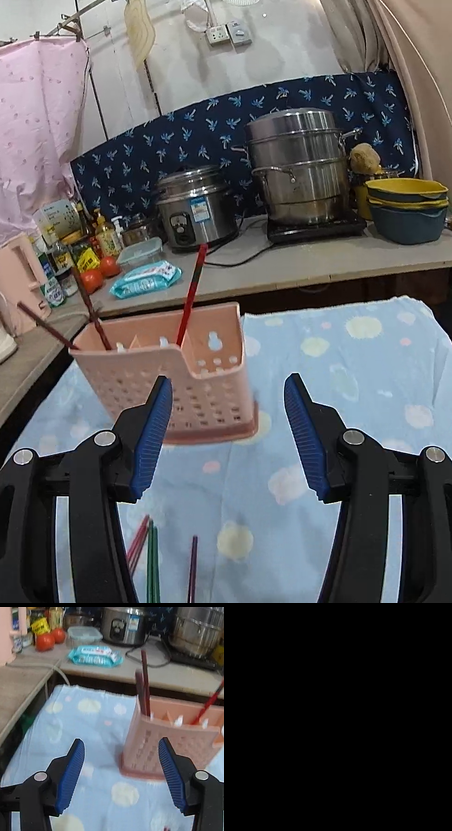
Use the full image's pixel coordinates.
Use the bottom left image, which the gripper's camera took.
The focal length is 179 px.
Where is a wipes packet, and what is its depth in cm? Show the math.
Position in the image: (94, 654)
Edges: (69, 652), (123, 658)
Size in the image = √((123 - 69)² + (658 - 652)²) = 54 px
Actual size ≈ 20.3 cm
Depth = focal length × actual size / size in the image = 179 × 20.3 / 54 = 67.3 cm
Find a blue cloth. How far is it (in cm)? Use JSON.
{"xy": [91, 797], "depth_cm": 26.1}
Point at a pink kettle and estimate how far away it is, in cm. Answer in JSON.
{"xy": [0, 631], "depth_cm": 43.7}
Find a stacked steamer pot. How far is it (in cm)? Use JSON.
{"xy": [200, 622], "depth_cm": 68.0}
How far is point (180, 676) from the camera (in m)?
0.685
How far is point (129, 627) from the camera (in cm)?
79.3
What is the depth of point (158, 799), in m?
0.274
